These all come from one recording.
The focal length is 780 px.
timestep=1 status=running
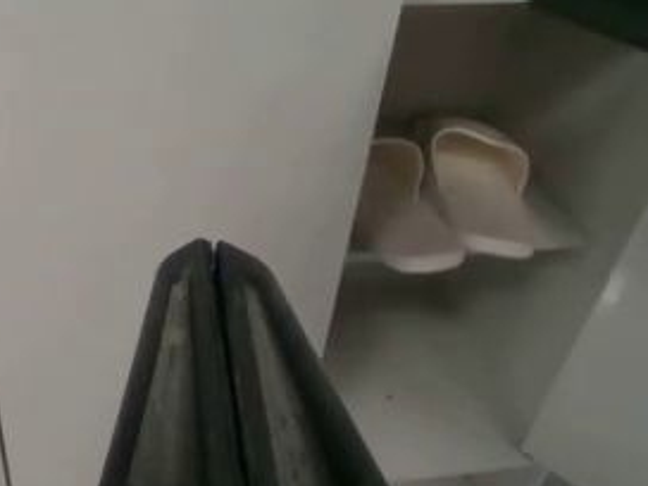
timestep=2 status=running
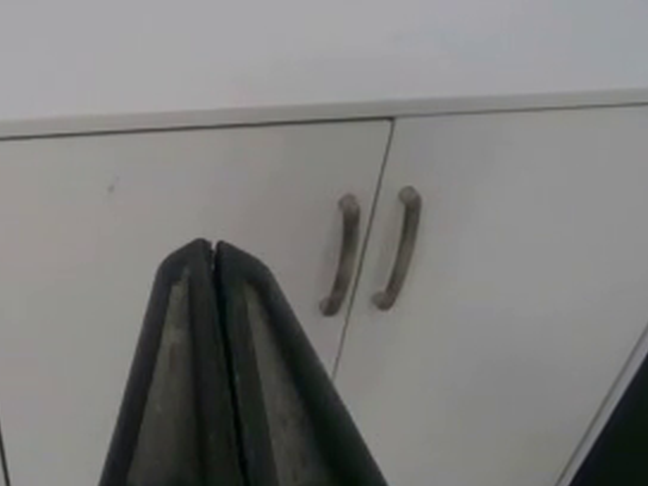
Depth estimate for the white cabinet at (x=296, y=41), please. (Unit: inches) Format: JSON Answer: {"estimate_in": 20.5}
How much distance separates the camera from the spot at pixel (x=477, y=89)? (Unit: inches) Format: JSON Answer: {"estimate_in": 19.4}
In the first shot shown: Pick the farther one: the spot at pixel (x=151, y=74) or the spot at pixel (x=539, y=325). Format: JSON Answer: {"estimate": "spot at pixel (x=539, y=325)"}
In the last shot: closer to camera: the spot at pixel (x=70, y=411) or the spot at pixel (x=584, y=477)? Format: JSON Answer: {"estimate": "spot at pixel (x=70, y=411)"}
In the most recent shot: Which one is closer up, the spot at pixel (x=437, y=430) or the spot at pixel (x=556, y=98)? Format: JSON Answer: {"estimate": "spot at pixel (x=556, y=98)"}
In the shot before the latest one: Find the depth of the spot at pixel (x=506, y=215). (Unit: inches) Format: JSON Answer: {"estimate_in": 26.2}
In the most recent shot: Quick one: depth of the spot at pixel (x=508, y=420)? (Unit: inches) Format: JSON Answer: {"estimate_in": 27.4}
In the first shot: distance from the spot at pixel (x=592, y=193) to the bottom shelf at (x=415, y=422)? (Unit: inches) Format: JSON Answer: {"estimate_in": 10.0}
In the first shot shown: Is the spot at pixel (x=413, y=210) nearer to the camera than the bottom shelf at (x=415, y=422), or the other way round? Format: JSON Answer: {"estimate": "spot at pixel (x=413, y=210)"}
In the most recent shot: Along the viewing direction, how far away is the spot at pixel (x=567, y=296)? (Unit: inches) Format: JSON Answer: {"estimate_in": 24.3}
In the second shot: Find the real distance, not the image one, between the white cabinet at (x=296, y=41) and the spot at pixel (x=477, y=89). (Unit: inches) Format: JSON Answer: {"estimate_in": 4.6}
